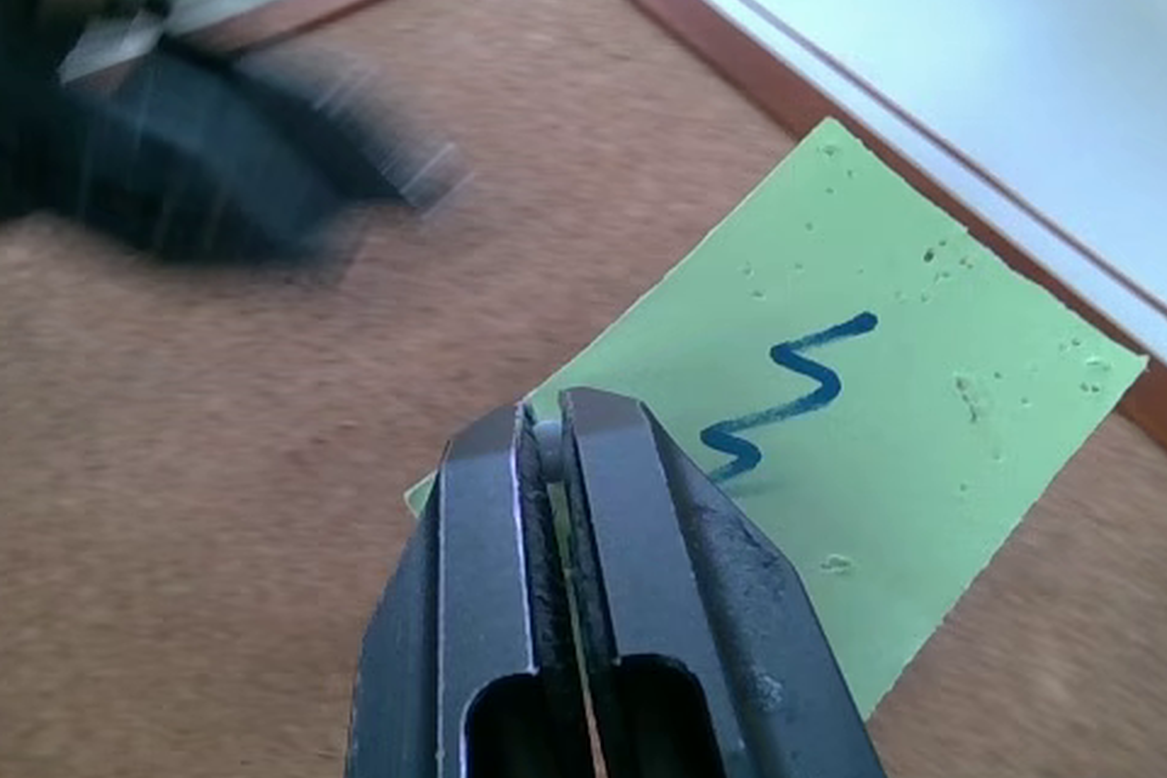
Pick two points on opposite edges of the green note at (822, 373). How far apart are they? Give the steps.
True size ≈ 5.5 cm
Opposite edges: (689, 253), (1005, 538)
Size in the image = sqrt((1005 - 689)^2 + (538 - 253)^2) = 426 px
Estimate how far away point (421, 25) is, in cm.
30.8
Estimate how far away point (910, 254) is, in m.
0.127
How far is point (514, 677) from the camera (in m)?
0.065
